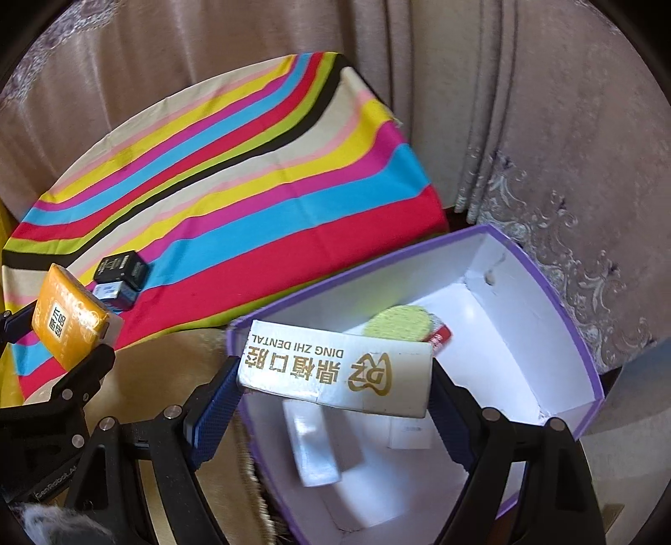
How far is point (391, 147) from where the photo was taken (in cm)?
29.8

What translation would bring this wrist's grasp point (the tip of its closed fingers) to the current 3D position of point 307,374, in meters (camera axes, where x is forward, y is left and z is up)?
(-0.032, 0.010, 0.004)

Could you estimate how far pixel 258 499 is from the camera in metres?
0.126

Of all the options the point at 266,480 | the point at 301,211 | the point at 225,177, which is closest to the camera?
the point at 266,480

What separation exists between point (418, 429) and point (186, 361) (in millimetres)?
227

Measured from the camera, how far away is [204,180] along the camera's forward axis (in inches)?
15.14

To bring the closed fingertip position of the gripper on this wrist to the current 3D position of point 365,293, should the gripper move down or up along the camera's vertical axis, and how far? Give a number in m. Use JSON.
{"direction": "up", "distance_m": 0.033}

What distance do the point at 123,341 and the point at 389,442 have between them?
1.010 ft

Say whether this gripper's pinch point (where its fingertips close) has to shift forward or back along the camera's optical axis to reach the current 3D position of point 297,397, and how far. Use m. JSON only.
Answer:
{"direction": "back", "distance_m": 0.036}

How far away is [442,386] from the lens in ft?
0.281

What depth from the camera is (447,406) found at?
79mm

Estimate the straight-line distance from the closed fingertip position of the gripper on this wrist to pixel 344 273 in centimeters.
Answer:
11.2

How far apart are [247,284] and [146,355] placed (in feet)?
0.424

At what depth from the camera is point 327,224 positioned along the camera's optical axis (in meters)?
0.282

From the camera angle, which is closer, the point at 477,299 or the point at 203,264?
the point at 203,264

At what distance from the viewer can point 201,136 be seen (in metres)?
0.470

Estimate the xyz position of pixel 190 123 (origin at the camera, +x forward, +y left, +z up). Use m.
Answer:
(0.471, 0.346, 0.410)

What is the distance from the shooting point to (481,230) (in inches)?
9.89

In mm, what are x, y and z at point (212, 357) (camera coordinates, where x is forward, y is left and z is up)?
(206, 104, -59)

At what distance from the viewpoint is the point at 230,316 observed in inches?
9.33

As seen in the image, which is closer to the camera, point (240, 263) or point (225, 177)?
point (240, 263)

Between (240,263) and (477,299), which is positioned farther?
(477,299)

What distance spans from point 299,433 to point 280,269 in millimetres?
158

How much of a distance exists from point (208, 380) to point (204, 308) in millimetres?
85

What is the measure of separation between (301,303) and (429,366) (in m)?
0.158

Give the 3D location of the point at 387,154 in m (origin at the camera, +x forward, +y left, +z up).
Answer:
(0.308, -0.076, 0.182)

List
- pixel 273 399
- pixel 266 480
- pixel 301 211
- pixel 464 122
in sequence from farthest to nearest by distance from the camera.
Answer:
pixel 464 122, pixel 301 211, pixel 273 399, pixel 266 480
